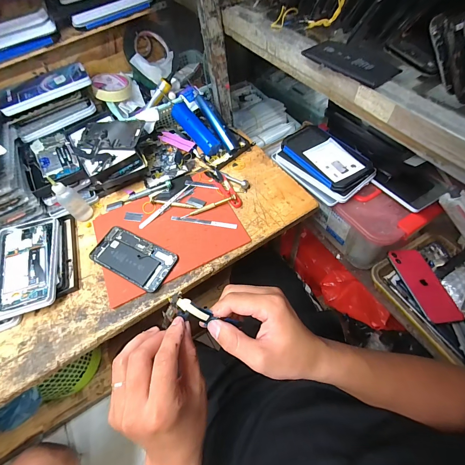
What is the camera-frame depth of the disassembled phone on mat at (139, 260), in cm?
47.8
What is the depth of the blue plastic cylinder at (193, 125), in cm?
57.9
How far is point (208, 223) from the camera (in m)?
0.499
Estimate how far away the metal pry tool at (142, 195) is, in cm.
55.2
